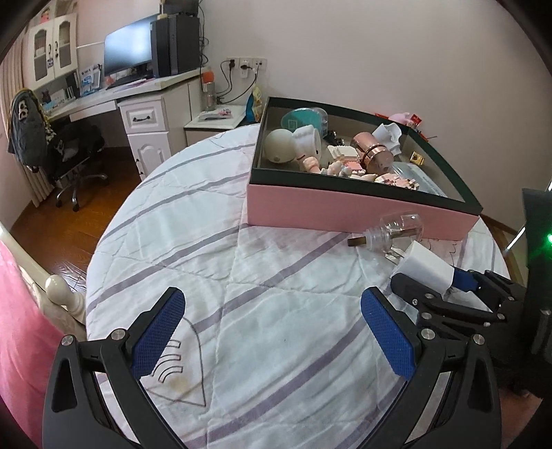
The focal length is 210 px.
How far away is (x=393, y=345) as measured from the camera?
0.226ft

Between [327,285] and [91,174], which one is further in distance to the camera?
[91,174]

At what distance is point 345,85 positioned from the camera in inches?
40.18

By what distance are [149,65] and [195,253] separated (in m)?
1.545

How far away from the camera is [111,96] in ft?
2.316

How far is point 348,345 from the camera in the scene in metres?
0.123

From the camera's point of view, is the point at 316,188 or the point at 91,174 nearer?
the point at 316,188

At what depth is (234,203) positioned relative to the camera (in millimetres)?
206

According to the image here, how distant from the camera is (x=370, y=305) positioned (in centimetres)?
9.7

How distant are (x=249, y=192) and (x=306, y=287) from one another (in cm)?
8.6

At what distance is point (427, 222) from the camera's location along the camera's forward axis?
0.178 meters

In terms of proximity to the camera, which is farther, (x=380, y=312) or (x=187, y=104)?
(x=187, y=104)

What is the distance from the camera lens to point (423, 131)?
109.3 centimetres

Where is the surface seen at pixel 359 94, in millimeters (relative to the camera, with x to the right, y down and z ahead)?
(547, -820, 1044)

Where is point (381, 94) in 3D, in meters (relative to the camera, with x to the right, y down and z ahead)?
(0.693, -0.832, 1.003)

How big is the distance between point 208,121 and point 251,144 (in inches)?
36.57

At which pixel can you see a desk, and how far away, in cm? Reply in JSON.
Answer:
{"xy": [138, 93], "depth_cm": 72.4}

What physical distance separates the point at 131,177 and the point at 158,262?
1.618 meters
